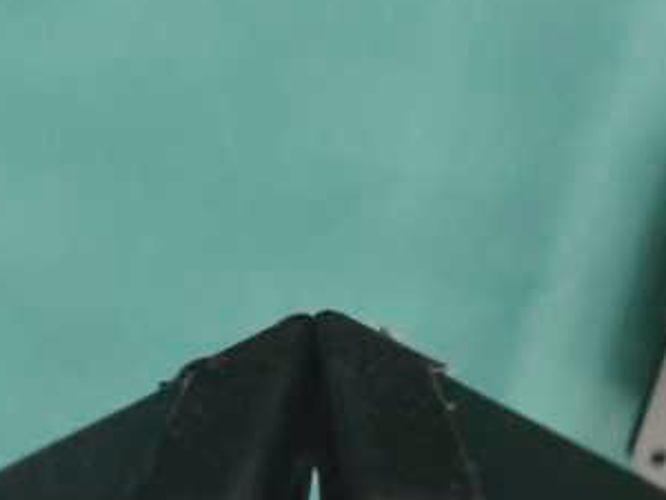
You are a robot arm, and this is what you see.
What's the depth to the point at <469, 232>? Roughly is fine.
387 mm
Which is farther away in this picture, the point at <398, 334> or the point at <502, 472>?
the point at <398, 334>
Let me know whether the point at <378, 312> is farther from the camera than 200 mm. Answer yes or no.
yes
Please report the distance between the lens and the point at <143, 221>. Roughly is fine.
390 mm
